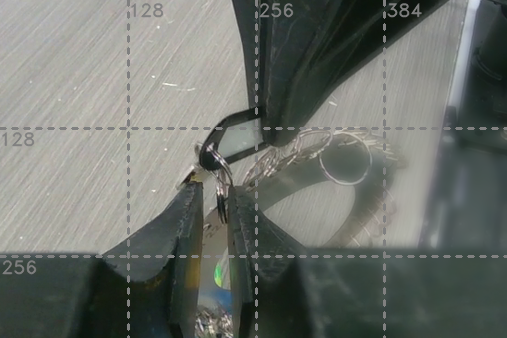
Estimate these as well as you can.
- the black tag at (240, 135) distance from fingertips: 2.7 centimeters
